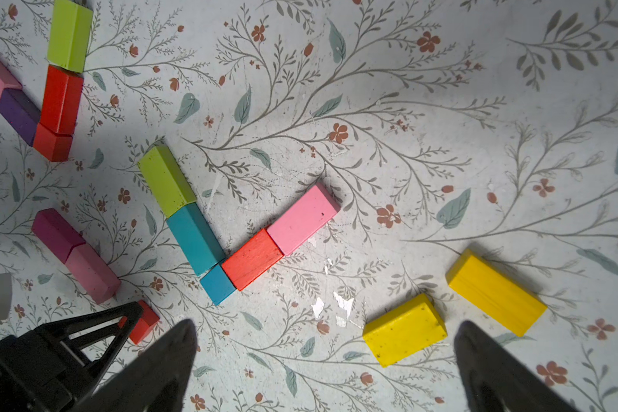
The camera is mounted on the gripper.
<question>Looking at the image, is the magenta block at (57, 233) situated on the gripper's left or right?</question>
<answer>left</answer>
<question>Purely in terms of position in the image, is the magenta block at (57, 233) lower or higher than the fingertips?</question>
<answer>higher</answer>
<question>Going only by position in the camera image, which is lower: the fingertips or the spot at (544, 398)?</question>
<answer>the spot at (544, 398)</answer>
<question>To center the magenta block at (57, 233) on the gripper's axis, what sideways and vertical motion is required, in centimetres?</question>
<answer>30.8 left; 9.0 down</answer>
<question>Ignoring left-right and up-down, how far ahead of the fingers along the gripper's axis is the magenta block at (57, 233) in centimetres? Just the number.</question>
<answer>17.7</answer>
